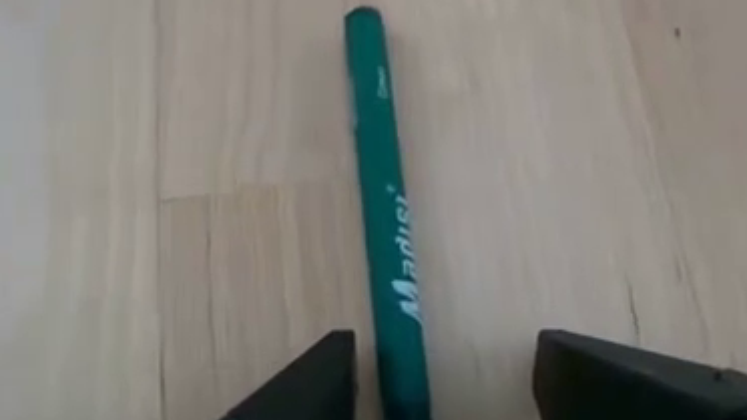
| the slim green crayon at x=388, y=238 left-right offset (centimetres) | left: 1.1 |
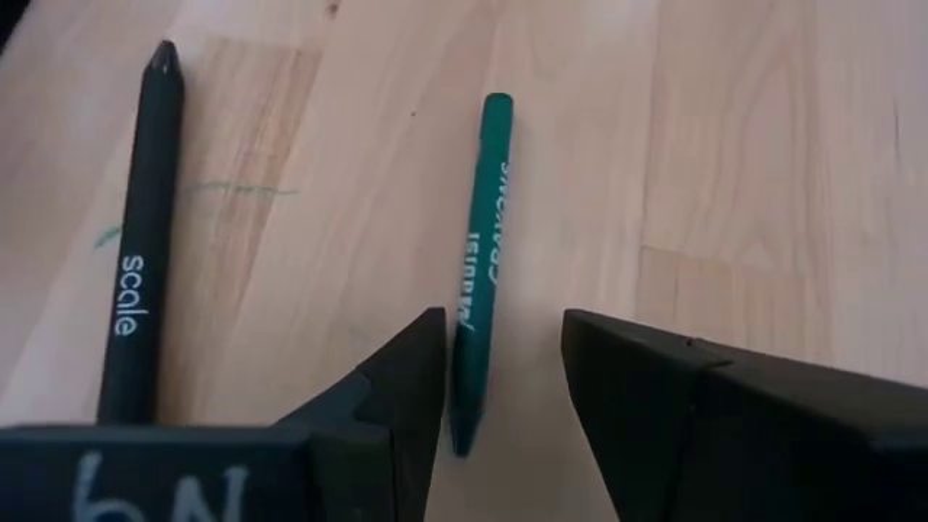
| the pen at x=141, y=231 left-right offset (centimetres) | left: 8.8 |
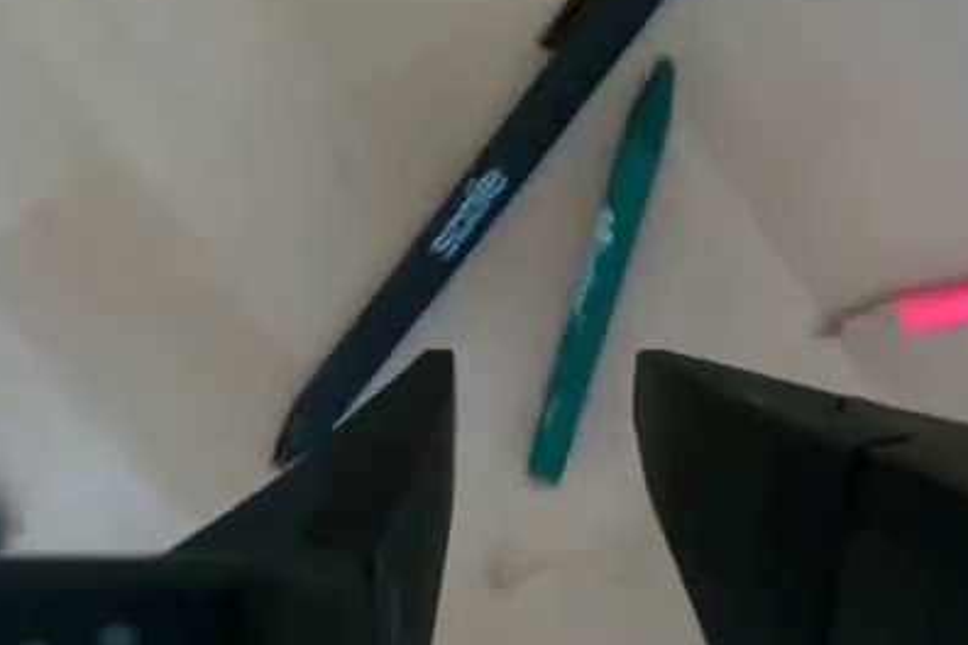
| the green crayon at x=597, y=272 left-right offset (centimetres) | right: 1.2 |
